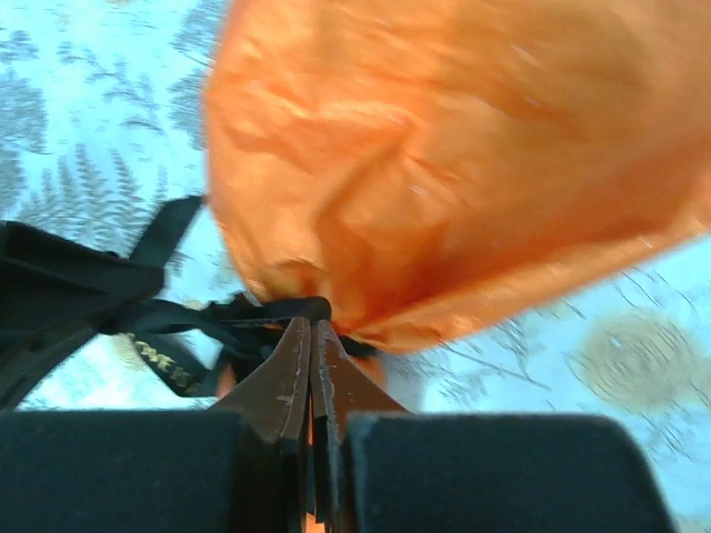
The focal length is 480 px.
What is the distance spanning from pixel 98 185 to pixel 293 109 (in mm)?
196

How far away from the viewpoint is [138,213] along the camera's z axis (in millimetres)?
303

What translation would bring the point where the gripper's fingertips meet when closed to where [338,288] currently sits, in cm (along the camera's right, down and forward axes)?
(0.6, -1.1, 4.4)

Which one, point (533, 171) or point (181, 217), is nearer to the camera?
point (533, 171)

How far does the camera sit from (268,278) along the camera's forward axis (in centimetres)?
19.4

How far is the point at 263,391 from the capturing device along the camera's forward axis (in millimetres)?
87

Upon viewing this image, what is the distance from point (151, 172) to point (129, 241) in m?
0.048

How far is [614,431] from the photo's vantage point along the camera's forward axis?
0.034 metres

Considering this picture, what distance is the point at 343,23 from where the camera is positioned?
0.173 m

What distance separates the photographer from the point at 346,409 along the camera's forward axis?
80 millimetres

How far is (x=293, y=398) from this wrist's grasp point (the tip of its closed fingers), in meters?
0.065

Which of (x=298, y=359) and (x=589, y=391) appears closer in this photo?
(x=298, y=359)

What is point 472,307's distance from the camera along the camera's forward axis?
0.195 meters

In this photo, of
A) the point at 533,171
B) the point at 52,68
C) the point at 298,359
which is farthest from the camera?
the point at 52,68

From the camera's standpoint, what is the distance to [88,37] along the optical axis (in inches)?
12.08

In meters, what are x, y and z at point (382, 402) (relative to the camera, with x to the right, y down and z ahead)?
(0.005, 0.024, 0.085)

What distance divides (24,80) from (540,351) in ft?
1.251

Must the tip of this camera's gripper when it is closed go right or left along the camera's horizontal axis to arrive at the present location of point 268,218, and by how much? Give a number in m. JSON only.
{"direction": "left", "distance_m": 0.021}

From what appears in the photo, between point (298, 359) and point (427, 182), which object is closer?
point (298, 359)

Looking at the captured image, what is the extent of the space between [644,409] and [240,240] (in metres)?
0.195

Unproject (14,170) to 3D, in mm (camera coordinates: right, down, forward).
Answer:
(-253, -72, 335)

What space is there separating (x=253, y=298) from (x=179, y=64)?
17.0 cm

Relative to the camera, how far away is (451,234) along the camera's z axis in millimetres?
195

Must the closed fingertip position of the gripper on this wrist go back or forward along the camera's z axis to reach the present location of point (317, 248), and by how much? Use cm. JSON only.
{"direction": "forward", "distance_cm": 3.5}

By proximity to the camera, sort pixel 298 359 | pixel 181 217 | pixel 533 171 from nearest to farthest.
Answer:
pixel 298 359, pixel 533 171, pixel 181 217

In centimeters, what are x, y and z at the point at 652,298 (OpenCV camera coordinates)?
(13.0, 1.4, 22.1)

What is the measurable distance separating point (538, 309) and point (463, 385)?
0.173ft
